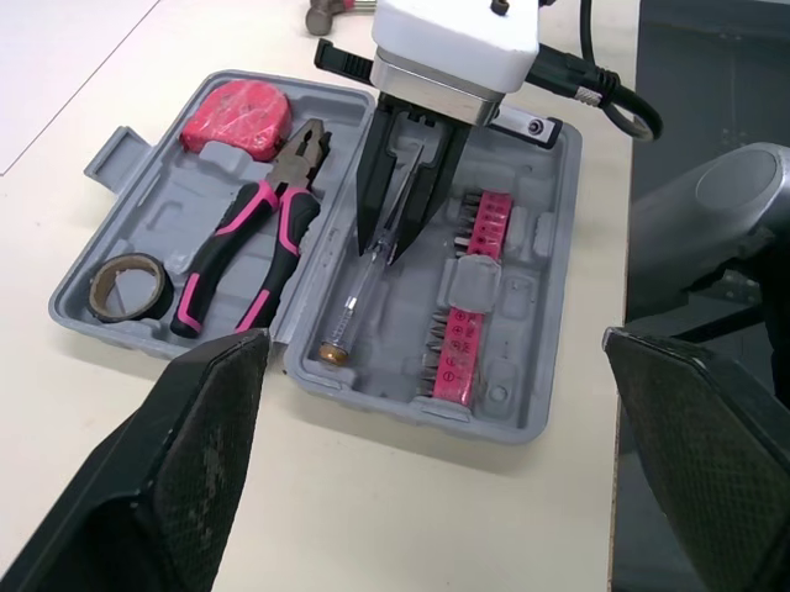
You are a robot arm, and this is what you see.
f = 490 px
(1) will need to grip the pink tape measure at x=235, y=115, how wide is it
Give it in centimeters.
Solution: roughly 6.2 centimeters
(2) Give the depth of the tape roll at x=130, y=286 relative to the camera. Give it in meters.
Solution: roughly 0.252 meters
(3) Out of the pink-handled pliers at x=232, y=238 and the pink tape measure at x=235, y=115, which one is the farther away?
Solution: the pink tape measure
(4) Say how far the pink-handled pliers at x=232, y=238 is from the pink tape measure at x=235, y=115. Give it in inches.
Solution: roughly 3.7 inches
